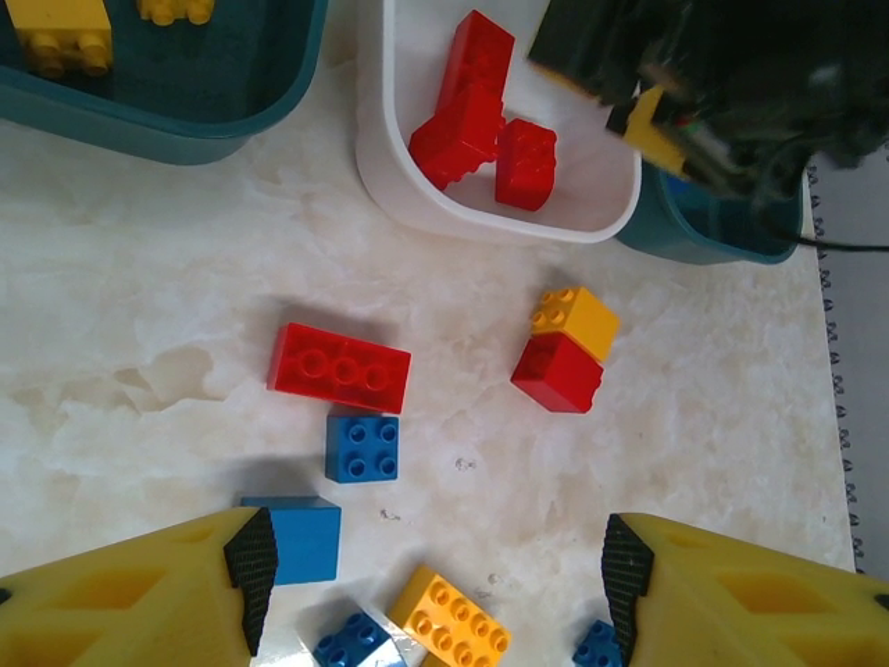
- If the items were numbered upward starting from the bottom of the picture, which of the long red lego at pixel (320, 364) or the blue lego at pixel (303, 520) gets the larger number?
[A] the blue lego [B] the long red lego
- [B] the long red lego
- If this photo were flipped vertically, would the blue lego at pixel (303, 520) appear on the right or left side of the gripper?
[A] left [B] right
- [A] left
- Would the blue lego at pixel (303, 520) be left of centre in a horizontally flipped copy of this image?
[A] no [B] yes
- [A] no
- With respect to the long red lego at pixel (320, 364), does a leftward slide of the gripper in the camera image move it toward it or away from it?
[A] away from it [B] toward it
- [B] toward it
